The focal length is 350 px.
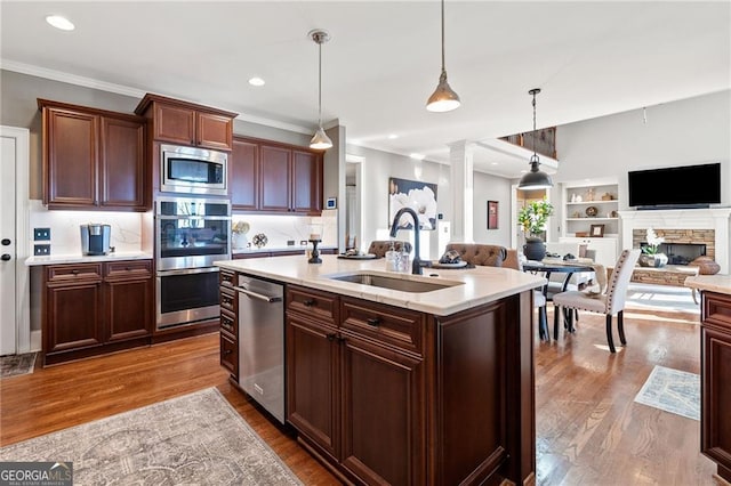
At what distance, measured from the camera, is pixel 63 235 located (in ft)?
11.3

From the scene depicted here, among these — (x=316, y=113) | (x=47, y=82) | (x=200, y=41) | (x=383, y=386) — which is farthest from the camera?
(x=316, y=113)

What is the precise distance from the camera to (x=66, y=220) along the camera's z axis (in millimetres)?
3463

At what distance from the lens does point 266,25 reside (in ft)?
8.60

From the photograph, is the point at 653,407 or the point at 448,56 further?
the point at 448,56

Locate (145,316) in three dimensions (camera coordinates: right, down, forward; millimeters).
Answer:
(-2175, 729, 3484)

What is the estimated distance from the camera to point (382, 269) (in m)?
2.12

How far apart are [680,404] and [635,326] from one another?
2.16 m

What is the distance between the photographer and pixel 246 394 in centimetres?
244

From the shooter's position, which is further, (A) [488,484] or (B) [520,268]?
(B) [520,268]

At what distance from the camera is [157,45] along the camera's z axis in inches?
113

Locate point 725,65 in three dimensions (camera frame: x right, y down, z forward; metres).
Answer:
(3.38, -1.67, 3.31)

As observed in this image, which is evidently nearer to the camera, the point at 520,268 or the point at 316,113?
the point at 520,268

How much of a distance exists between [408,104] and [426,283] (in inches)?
122

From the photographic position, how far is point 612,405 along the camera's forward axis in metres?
2.33

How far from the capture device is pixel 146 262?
11.3 ft

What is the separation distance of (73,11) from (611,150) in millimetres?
9512

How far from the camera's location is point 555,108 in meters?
4.45

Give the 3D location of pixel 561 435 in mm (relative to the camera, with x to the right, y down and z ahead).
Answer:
(1113, 1094, 2002)

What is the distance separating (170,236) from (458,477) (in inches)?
132

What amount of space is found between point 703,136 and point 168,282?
31.5ft

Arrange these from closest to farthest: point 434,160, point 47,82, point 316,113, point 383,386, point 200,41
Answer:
point 383,386
point 200,41
point 47,82
point 316,113
point 434,160

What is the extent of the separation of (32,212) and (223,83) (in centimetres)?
217
